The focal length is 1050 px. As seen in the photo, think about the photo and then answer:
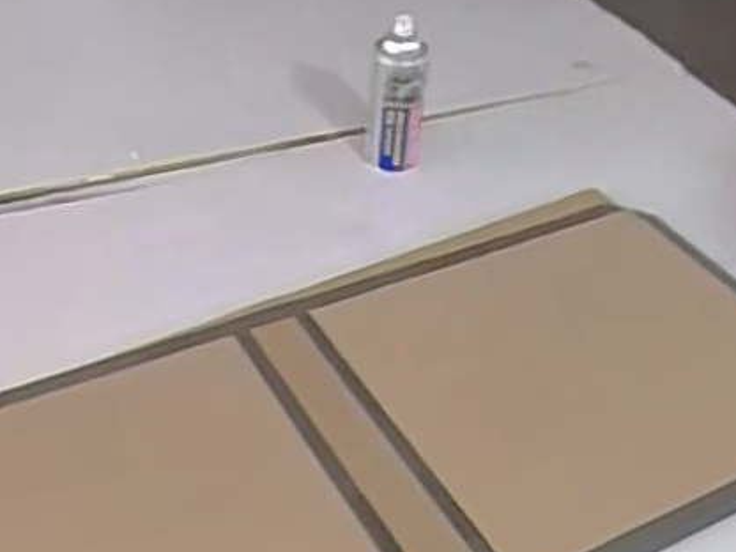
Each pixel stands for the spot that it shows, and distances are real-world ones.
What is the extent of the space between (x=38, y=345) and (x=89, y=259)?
15.1cm

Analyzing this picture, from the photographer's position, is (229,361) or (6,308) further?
(6,308)

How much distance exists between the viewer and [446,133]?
1328mm

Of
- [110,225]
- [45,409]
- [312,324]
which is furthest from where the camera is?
[110,225]

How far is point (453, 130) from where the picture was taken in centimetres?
133.3

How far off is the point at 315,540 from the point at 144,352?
0.266 meters

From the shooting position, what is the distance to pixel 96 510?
2.678 feet

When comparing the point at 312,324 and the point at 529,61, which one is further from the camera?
the point at 529,61

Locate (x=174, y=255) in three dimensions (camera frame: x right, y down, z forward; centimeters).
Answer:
(-22.4, -2.4, 121.5)

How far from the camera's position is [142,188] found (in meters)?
1.203

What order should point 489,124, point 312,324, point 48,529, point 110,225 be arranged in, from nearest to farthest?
point 48,529, point 312,324, point 110,225, point 489,124

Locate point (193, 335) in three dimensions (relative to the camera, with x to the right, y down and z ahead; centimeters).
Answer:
(-16.8, 5.7, 101.9)

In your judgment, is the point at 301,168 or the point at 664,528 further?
the point at 301,168

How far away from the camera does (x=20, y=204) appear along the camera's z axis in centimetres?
115.7

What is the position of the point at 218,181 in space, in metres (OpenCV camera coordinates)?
(-0.177, -0.112, 1.244)

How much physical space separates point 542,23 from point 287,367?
666 millimetres

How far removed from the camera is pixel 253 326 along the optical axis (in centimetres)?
102.1

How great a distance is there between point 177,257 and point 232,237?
0.222 feet

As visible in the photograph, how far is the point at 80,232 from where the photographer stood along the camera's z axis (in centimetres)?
118.5

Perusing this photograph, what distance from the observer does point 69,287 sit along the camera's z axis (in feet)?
4.034

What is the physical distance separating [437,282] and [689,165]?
0.449 meters

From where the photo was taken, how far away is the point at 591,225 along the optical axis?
1.184 metres

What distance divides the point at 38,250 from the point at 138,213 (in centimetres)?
11.9
